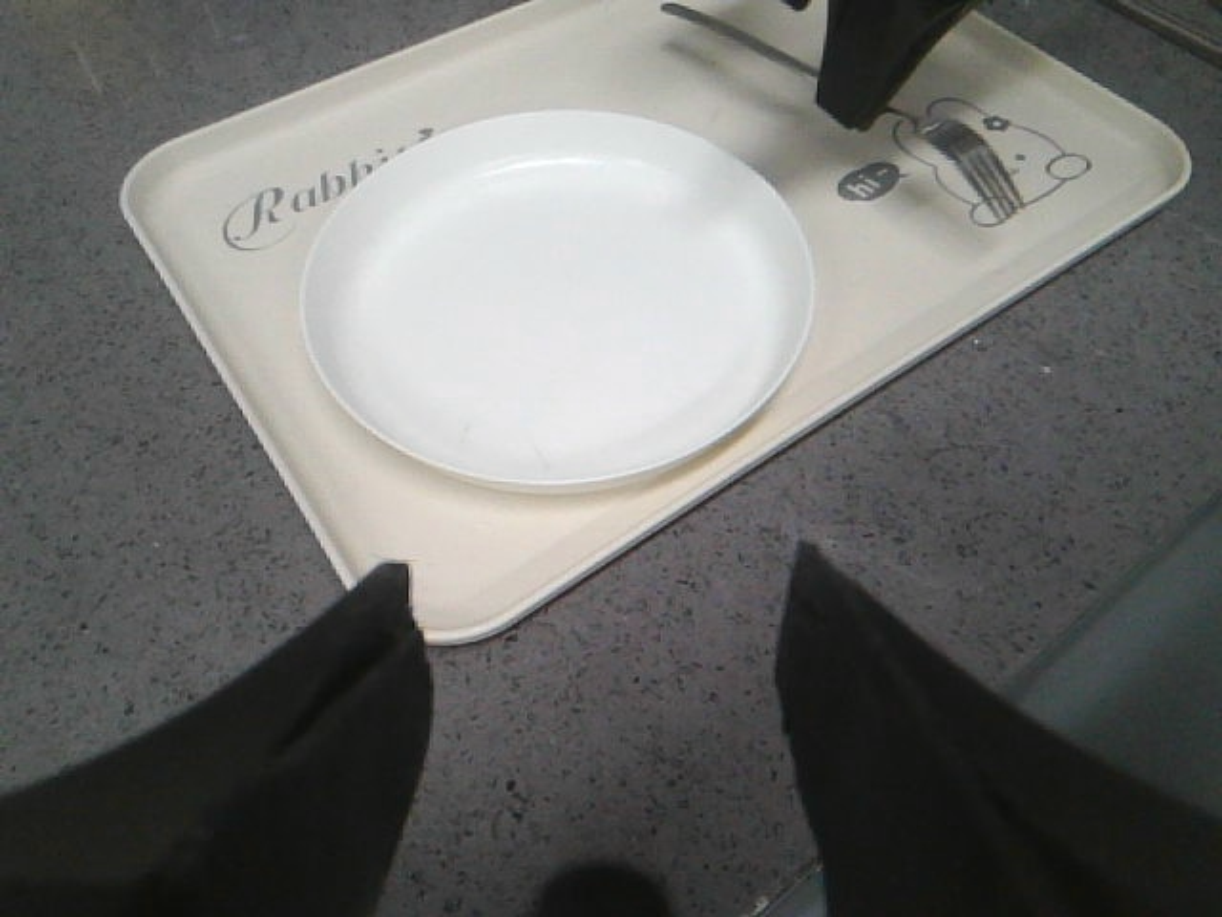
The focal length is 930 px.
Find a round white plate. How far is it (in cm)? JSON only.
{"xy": [554, 300], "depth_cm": 35.3}
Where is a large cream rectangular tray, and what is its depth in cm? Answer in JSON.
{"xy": [226, 205], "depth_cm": 38.9}
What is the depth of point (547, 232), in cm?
37.4
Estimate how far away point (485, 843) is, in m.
0.246
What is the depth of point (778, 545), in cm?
29.6
